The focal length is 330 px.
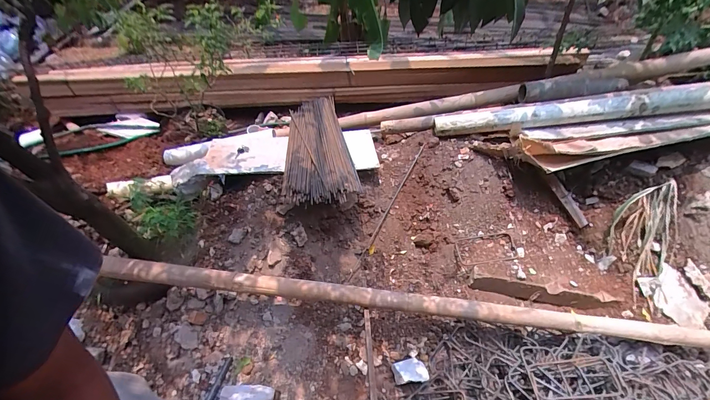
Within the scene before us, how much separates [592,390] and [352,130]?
1492 mm

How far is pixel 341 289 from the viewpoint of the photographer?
1.20 metres

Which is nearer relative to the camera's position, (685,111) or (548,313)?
(548,313)

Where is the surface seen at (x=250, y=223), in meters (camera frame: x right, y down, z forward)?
(-0.451, 0.100, 1.424)

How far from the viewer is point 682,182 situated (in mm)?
1590

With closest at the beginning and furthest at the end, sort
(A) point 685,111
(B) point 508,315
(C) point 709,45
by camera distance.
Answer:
1. (B) point 508,315
2. (A) point 685,111
3. (C) point 709,45

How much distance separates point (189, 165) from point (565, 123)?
1882mm

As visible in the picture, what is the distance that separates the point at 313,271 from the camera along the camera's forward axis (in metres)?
1.40

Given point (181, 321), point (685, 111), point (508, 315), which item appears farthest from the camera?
point (685, 111)

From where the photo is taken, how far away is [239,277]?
47.55 inches

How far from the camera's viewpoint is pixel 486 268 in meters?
1.38

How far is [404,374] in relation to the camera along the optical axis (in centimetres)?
120.3

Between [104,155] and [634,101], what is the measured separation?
2.82m

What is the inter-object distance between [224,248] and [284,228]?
0.904ft

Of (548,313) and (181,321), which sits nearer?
(548,313)

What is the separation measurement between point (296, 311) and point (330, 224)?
39.5cm

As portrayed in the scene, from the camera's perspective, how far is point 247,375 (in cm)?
128.7

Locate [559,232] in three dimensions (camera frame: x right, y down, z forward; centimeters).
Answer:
(98.7, 15.6, 158.1)

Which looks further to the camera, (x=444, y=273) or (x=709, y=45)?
(x=709, y=45)

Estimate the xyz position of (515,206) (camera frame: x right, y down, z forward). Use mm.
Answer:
(753, 33, 1544)

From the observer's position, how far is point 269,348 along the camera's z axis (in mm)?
1314

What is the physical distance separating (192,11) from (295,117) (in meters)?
0.92

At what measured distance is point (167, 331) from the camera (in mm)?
1356
